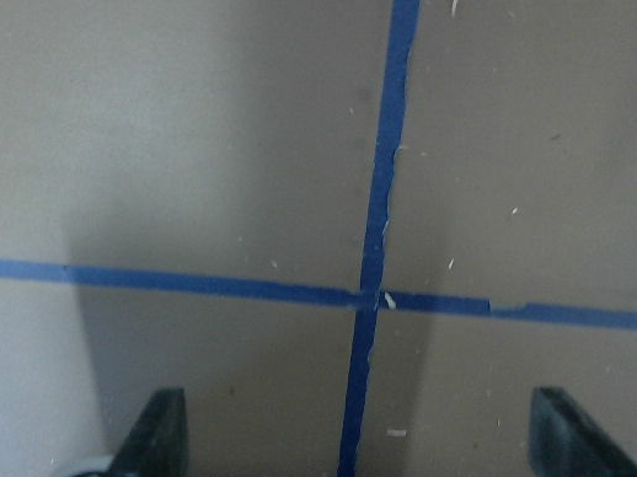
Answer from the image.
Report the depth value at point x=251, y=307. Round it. Depth: 27 cm.
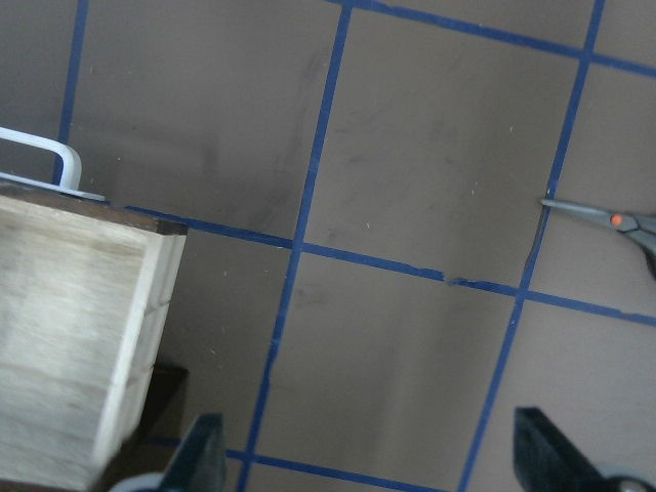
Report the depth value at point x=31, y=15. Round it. Depth: 44 cm.
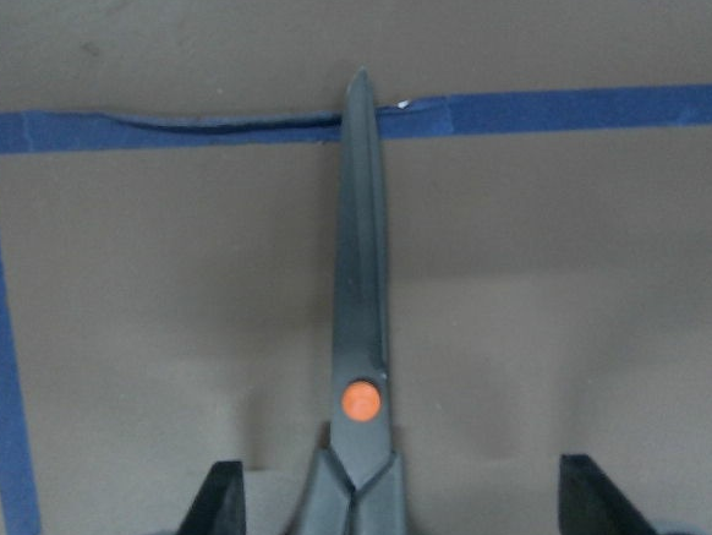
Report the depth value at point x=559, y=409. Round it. Depth: 16 cm.
